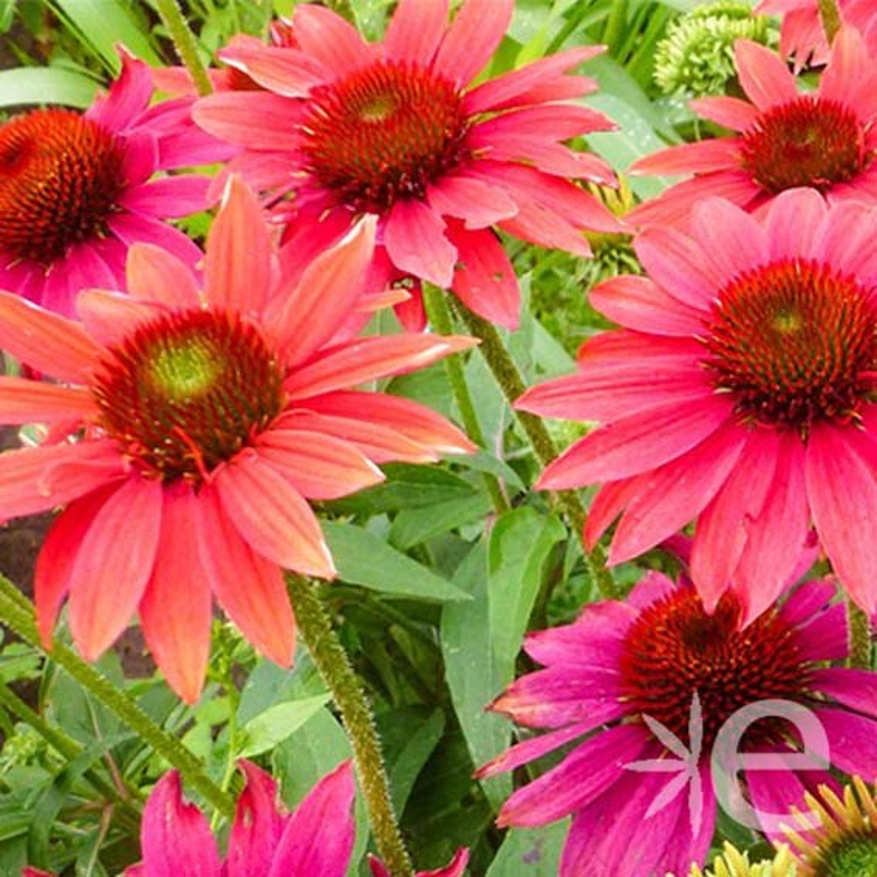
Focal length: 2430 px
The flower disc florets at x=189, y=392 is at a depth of 17.6in.
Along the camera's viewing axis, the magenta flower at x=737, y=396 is 18.5in out.
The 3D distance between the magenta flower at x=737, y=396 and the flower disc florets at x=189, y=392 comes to 4.2in.
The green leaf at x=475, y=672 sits 22.8in from the camera.
